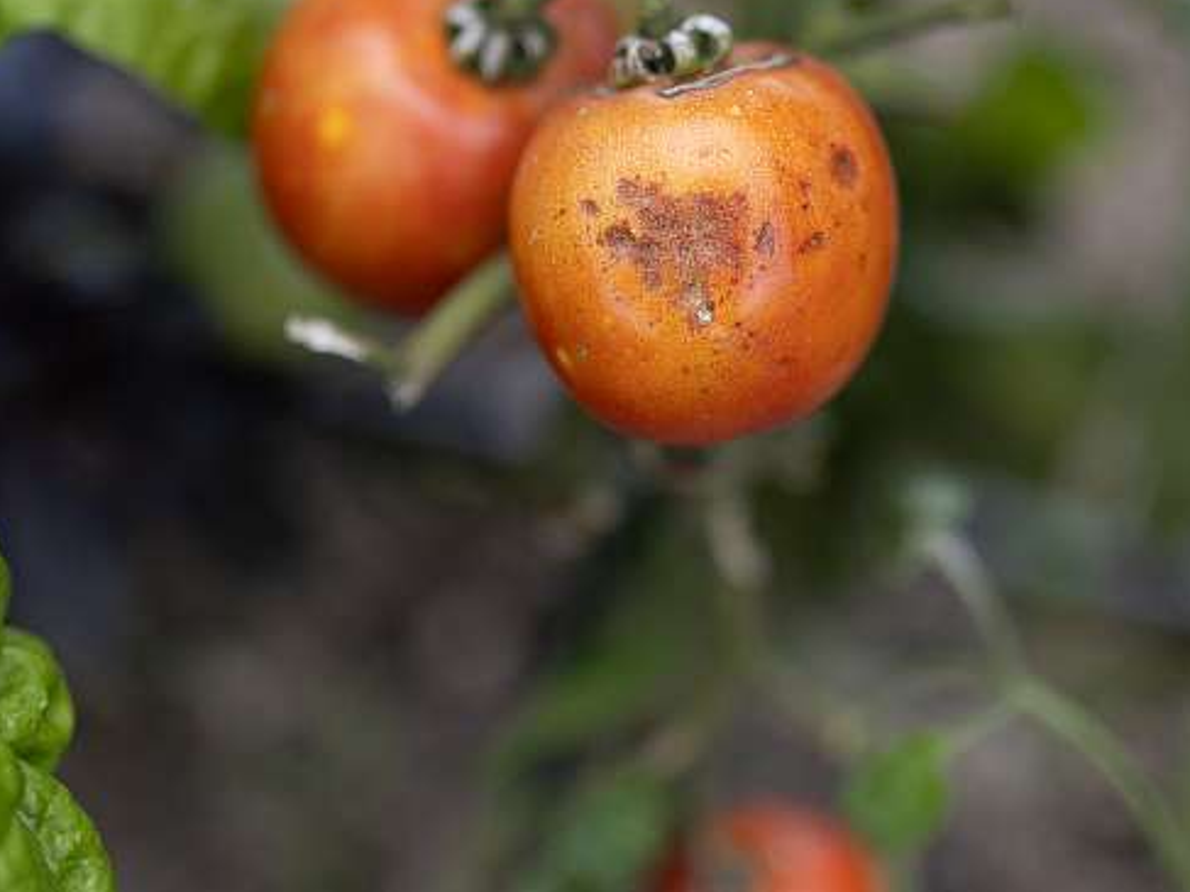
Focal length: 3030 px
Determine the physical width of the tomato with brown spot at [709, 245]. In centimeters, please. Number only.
5.3
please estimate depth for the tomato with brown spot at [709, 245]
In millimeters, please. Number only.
387
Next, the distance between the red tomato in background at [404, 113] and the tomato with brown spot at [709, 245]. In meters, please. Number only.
0.066
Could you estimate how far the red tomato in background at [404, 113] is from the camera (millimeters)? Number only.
432
